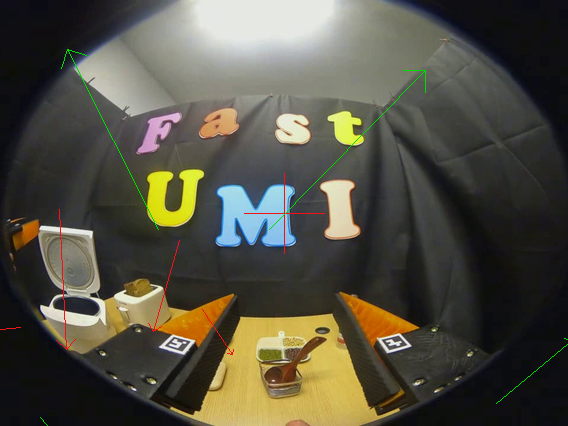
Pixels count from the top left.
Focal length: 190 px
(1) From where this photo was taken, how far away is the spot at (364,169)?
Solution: 90.3 centimeters.
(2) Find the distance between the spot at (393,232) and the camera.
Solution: 77.8 centimeters.
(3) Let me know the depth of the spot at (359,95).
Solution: 199.1 centimeters.
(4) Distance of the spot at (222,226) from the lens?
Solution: 81.8 centimeters.
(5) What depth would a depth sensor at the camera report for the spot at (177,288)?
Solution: 74.2 centimeters.
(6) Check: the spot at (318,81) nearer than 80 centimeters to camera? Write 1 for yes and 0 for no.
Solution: 0
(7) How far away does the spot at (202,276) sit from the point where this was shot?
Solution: 76.7 centimeters.
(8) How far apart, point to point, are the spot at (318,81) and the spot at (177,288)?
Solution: 273.1 centimeters.
